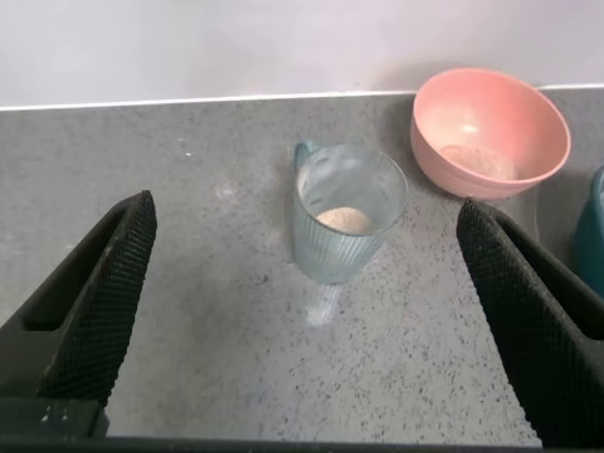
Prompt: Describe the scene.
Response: A gripper with two dark fingers is over a grey speckled surface next to a pale wall. A translucent ribbed cup with a handle stands between the fingers, with a pink bowl behind it to the right, and both hold some pale, grainy material. Part of a teal object shows at the right edge.

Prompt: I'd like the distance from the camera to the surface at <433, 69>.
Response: ~495 mm.

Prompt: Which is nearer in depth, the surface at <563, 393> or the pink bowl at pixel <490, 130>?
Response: The surface at <563, 393>.

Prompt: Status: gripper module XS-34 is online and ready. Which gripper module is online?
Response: Gripper module XS-34 is online.

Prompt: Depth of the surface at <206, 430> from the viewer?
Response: ~307 mm.

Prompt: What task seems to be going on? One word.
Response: Pouring

